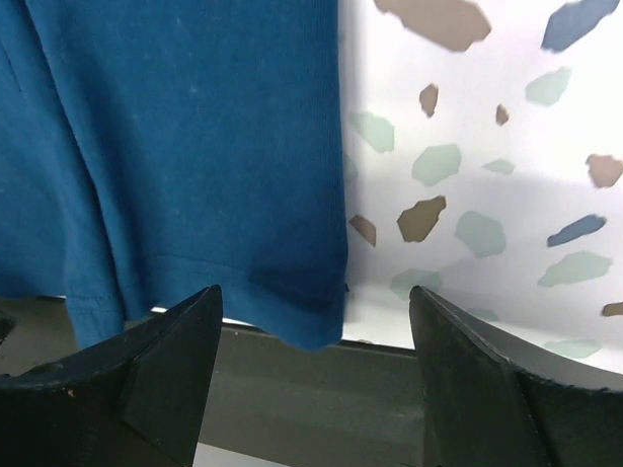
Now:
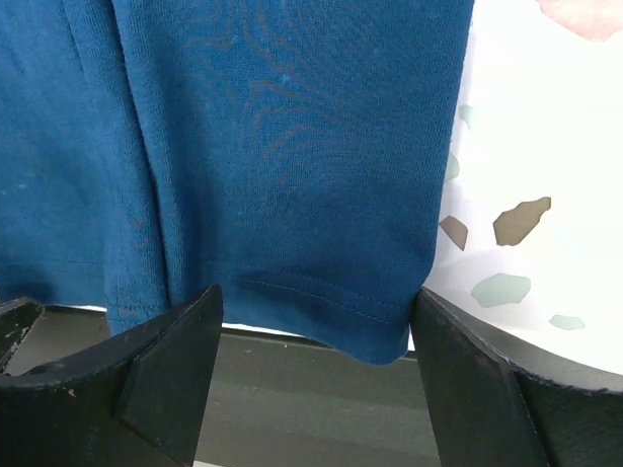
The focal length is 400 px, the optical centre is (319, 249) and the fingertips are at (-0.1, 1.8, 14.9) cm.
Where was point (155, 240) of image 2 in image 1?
[98, 238]
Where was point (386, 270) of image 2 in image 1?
[308, 263]
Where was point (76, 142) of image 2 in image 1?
[34, 152]
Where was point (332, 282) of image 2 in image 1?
[264, 273]
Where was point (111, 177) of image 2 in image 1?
[58, 183]
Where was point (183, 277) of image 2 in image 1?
[130, 270]
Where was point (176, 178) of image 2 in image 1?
[113, 183]
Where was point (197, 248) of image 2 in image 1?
[143, 244]
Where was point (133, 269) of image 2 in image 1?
[82, 264]
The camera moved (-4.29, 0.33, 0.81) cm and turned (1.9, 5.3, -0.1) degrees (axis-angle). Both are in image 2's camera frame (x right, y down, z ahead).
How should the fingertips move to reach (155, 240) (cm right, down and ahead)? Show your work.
In image 1: (98, 238)
Lens distortion: small
Without the rotation = (98, 238) rotated by (-1.9, -5.3, 0.1) degrees = (47, 251)
Parallax in x = 47 - 155 = -108 px
Pixels from centre = 47 - 319 = -272 px
Depth = (focal length · move right - pixels from centre · move ahead) / parallax = (400 · (-4.29) - (-272) · 0.81) / (-108) = (-1716 - (-220.32)) / (-108) = -1495.68 / (-108) = 13.8 cm
Right of the camera = (x - centre x) · depth / focal length = (155 - 319) · 13.8 / 400 = -5.7 cm
Down from the camera = (y - centre y) · depth / focal length = (240 - 249) · 13.8 / 400 = -0.3 cm
Offset = (right, down, depth) - fingertips = (-5.7, -0.3, 13.8) - (-0.1, 1.8, 14.9) = (-5.6, -2.1, -1.1) cm
Between the fingers? no
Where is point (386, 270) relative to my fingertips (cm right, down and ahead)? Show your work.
In image 1: (308, 263)
Lens distortion: small
Without the rotation = (308, 263) rotated by (-1.9, -5.3, 0.1) degrees = (271, 276)
Parallax in x = 271 - 386 = -115 px
Pixels from centre = 271 - 319 = -48 px
Depth = (focal length · move right - pixels from centre · move ahead) / parallax = (400 · (-4.29) - (-48) · 0.81) / (-115) = (-1716 - (-38.88)) / (-115) = -1677.12 / (-115) = 14.6 cm
Right of the camera = (x - centre x) · depth / focal length = (386 - 319) · 14.6 / 400 = 2.4 cm
Down from the camera = (y - centre y) · depth / focal length = (270 - 249) · 14.6 / 400 = 0.8 cm
Offset = (right, down, depth) - fingertips = (2.4, 0.8, 14.6) - (-0.1, 1.8, 14.9) = (2.5, -1.0, -0.3) cm
Between the fingers? maybe
